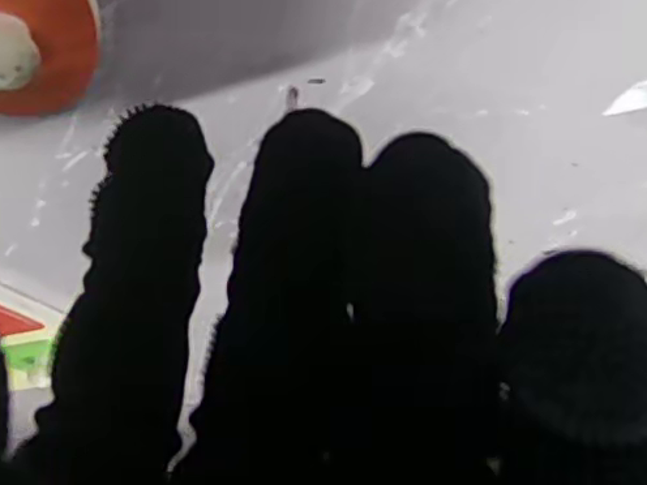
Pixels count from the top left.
<question>Between the spot at pixel 22,123 and the spot at pixel 552,223, which is further from where the shot was taken?</question>
<answer>The spot at pixel 552,223</answer>
<question>Between the spot at pixel 219,161 and the spot at pixel 437,18, which is further from where the shot was taken?</question>
<answer>The spot at pixel 219,161</answer>
<question>Between the spot at pixel 449,0 and the spot at pixel 37,243, which is further from where the shot was taken?</question>
<answer>The spot at pixel 37,243</answer>
